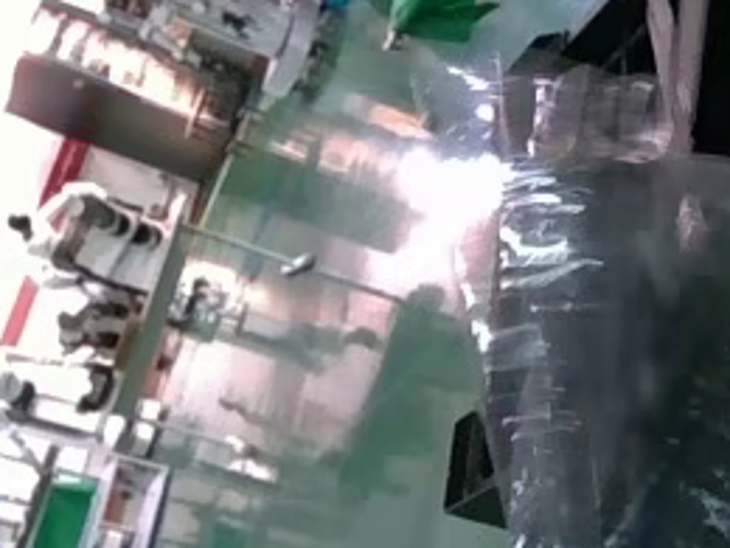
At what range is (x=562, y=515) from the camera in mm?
151

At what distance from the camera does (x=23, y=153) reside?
25.622ft

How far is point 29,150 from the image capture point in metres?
7.81

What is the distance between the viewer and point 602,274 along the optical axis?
0.16 meters

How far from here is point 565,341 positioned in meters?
0.16

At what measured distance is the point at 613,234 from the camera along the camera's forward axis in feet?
0.55
